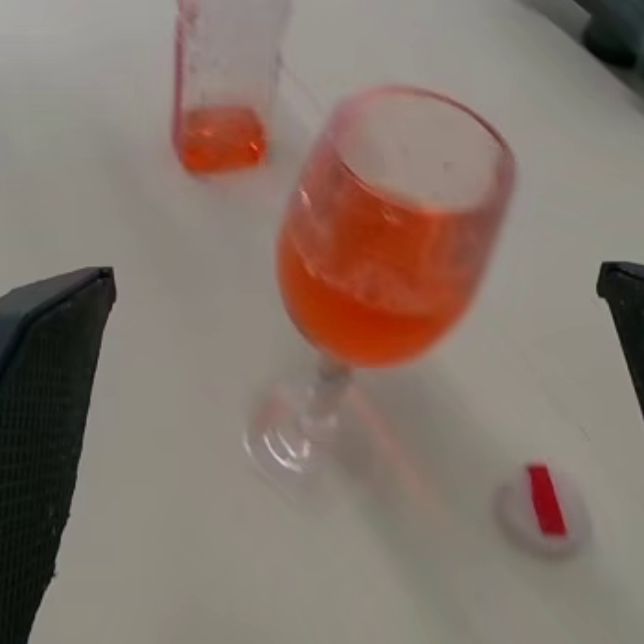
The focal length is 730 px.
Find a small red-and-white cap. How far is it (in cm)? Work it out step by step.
Position in the image: (541, 506)
Edges: (514, 478), (576, 550)
Span in the image = √((576 - 514)² + (550 - 478)²) = 95 px
Actual span ≈ 3.8 cm
Depth = focal length · actual span / span in the image = 730 · 3.8 / 95 = 29.2 cm
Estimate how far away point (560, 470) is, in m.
0.329
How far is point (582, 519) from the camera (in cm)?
31.4
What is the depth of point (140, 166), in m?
0.433
